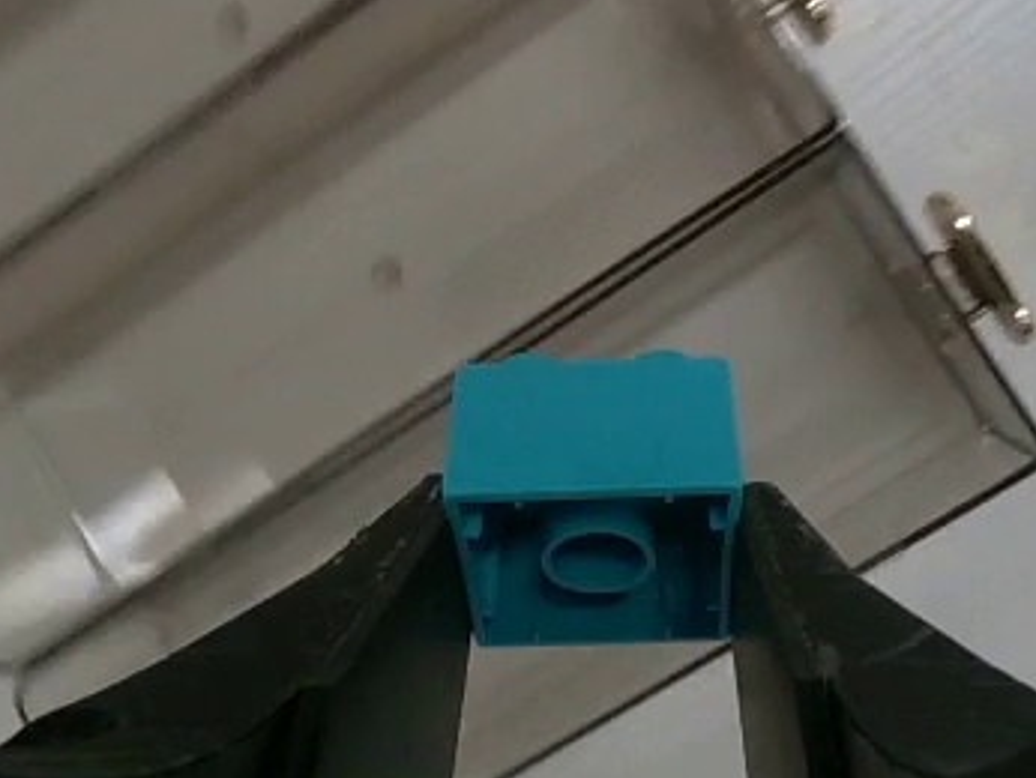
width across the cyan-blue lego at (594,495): 0.03 m
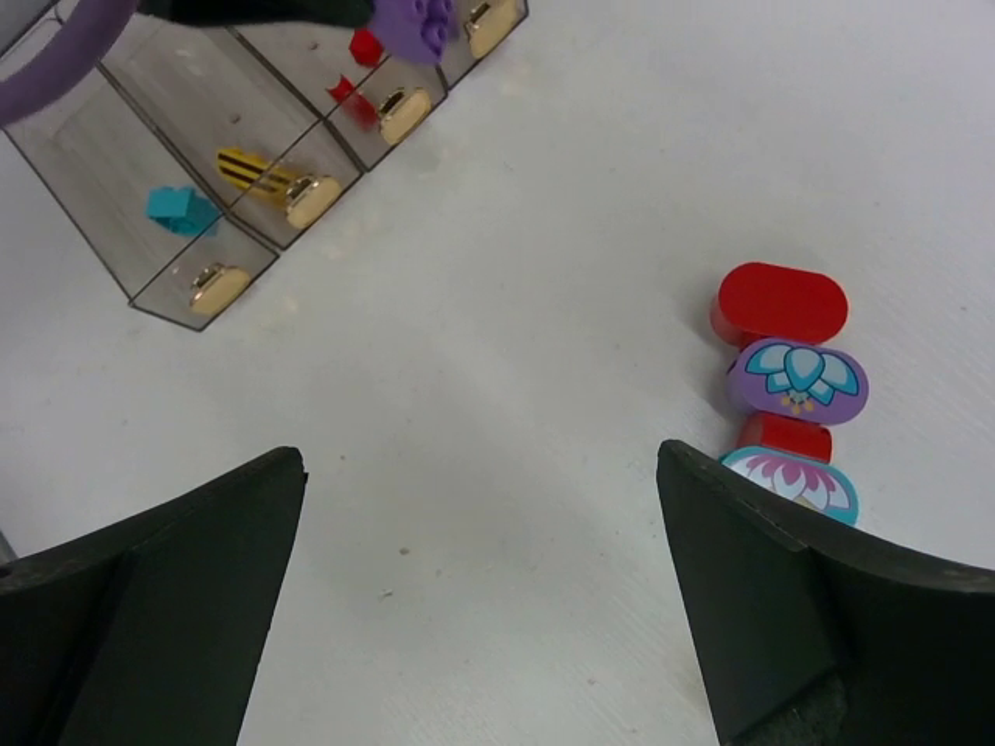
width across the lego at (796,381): 0.04 m
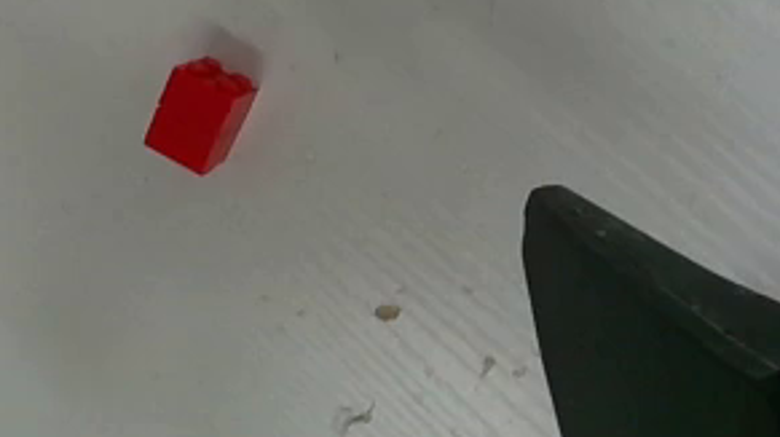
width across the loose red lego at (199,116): 0.02 m
